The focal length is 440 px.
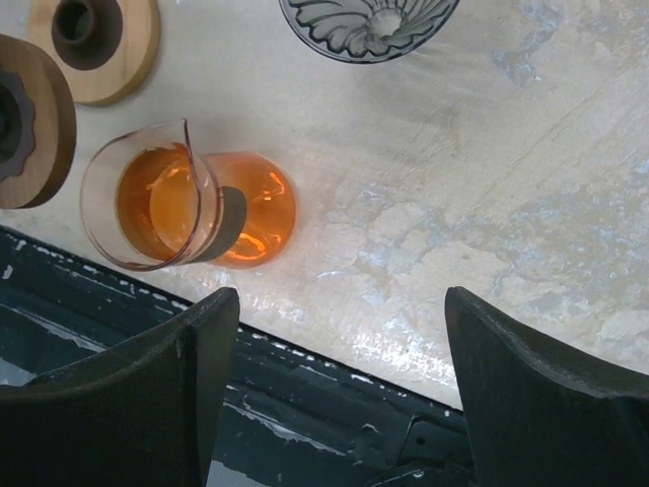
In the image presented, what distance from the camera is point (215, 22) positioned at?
357 mm

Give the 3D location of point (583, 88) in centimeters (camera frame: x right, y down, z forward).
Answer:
(17.7, -10.6, 29.1)

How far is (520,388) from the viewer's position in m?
0.086

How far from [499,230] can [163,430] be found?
0.893 ft

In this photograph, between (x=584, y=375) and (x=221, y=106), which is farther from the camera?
(x=221, y=106)

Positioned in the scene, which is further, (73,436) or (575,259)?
(575,259)

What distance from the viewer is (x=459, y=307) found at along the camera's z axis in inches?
5.19

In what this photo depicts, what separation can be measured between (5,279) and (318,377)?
0.303 meters

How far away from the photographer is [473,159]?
0.311 metres

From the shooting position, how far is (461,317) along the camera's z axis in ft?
0.421

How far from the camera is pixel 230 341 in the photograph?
0.145m

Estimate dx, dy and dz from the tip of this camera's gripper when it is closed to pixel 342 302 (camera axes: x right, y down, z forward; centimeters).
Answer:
(0.8, 2.8, 18.8)

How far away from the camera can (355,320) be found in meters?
0.335

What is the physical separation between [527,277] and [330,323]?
149 mm

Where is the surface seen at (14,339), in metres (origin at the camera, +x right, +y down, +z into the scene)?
(-0.278, 0.086, 0.405)

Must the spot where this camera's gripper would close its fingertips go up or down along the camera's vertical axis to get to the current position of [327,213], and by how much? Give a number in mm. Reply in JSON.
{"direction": "up", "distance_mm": 40}

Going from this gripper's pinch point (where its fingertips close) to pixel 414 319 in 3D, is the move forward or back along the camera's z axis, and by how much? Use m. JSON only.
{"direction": "forward", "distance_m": 0.175}

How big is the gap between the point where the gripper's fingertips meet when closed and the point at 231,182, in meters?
0.144

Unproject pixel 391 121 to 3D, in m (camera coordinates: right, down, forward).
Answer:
(0.050, -0.090, 0.324)

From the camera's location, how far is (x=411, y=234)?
323mm

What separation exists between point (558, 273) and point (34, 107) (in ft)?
1.122

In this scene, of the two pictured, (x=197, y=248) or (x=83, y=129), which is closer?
(x=197, y=248)

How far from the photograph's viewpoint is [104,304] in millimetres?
386

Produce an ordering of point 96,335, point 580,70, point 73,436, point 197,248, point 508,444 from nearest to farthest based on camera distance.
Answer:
point 73,436, point 508,444, point 197,248, point 580,70, point 96,335

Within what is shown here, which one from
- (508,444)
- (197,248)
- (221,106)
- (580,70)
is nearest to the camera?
(508,444)

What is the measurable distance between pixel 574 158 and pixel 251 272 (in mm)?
251

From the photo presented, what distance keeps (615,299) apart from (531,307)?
0.055 m
